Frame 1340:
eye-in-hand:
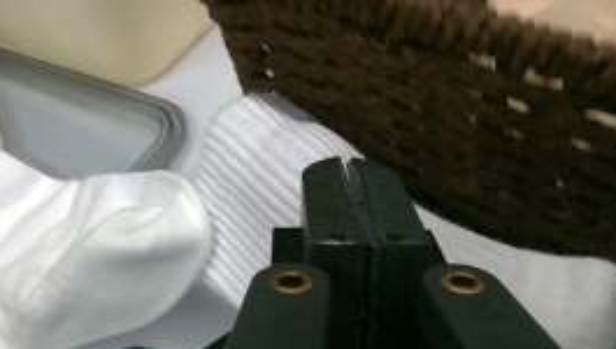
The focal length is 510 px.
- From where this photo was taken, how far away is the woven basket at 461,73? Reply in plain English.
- Around 4.6 inches.
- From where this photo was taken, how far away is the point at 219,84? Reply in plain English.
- About 11.1 inches from the camera.
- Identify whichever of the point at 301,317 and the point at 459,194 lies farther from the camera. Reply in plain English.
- My answer is the point at 459,194.
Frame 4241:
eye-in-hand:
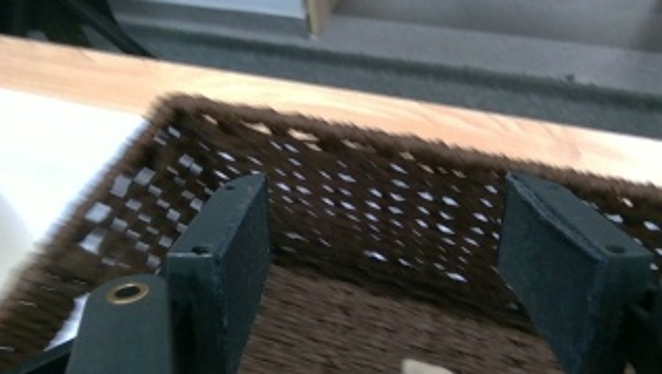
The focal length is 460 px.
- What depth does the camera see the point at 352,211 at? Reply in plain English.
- About 9.6 inches.
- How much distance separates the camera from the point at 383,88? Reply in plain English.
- The camera is 52.7 inches from the point at 383,88.
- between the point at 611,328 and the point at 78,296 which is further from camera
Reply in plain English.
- The point at 78,296, it's more distant.
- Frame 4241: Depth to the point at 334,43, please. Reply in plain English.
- About 58.5 inches from the camera.
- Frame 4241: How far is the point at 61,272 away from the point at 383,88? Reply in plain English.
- Around 48.7 inches, point to point.
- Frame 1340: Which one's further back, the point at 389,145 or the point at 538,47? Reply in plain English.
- I'd go with the point at 389,145.
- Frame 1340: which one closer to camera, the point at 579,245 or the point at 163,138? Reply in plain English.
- The point at 579,245 is nearer the lens.
